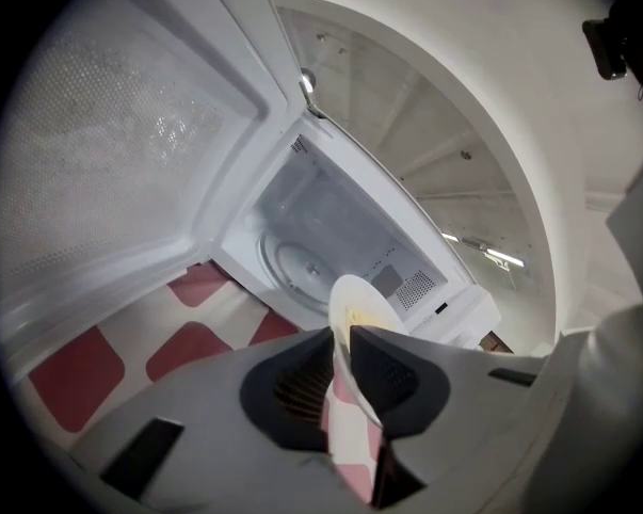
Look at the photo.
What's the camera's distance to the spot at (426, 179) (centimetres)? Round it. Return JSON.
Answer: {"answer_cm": 295}
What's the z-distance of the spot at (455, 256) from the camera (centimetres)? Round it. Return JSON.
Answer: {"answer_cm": 18}
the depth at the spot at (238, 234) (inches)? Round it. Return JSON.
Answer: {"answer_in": 9}
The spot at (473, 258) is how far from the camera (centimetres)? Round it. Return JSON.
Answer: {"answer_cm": 331}
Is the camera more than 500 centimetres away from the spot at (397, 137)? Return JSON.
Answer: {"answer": false}
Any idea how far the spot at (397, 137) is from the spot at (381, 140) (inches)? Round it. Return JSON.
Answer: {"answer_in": 24}
